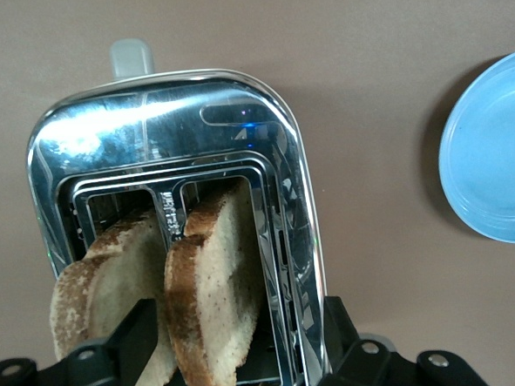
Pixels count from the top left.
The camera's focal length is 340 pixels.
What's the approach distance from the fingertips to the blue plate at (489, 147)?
~0.185 m.
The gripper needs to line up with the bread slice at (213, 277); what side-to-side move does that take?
0.014 m to the left.
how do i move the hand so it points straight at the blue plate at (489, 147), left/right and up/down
0.241 m to the right, then 0.081 m up.
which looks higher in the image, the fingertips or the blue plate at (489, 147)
The blue plate at (489, 147).
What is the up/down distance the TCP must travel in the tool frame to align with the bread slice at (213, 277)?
0.013 m up.
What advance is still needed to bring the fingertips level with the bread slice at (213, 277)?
~0.008 m.
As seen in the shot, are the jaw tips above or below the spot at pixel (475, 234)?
Below.
